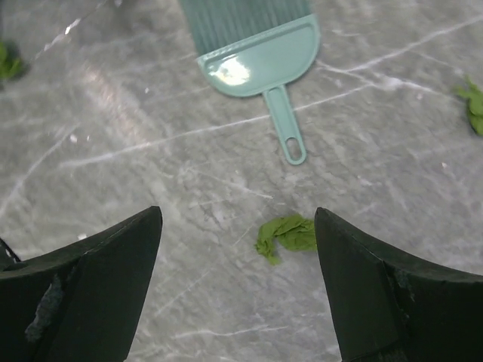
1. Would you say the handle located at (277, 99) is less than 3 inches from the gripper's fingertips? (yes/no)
No
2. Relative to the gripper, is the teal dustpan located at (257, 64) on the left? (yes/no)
No
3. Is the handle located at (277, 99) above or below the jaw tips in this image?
Above
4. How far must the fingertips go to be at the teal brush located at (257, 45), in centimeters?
21.0 centimeters
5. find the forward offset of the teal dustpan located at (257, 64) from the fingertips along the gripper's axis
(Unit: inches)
7.7 inches
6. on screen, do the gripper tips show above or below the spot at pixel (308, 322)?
Above
